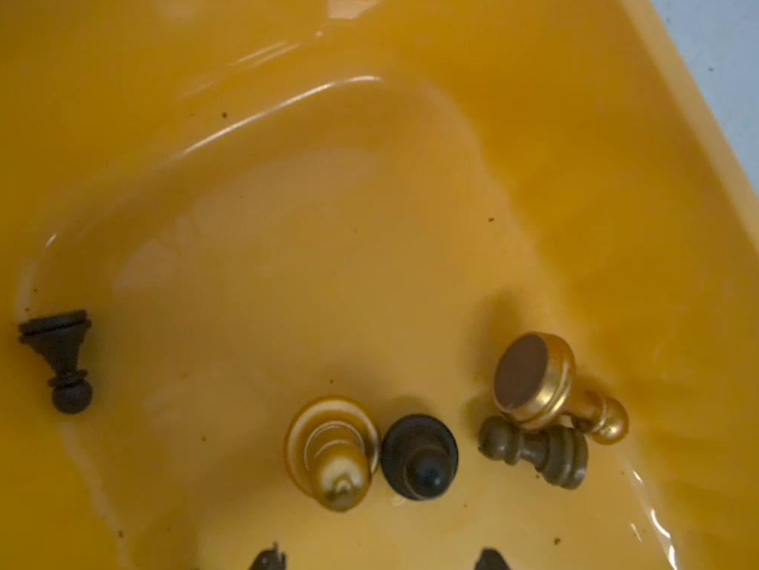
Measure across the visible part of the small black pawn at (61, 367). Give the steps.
Real size ≈ 2.2 cm
Edge pixels: (52, 316), (70, 414)
Apparent size = √((70 − 52)² + (414 − 316)²) = 100 px
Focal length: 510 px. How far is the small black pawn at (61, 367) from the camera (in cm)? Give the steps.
Depth = focal length × real size ÷ apparent size = 510 × 2.2 ÷ 100 = 11.2 cm
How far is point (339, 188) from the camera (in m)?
0.141
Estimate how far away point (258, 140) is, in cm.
13.8
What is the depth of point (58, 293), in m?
0.126
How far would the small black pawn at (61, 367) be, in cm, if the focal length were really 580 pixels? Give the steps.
Depth = focal length × real size ÷ apparent size = 580 × 2.2 ÷ 100 = 12.8 cm
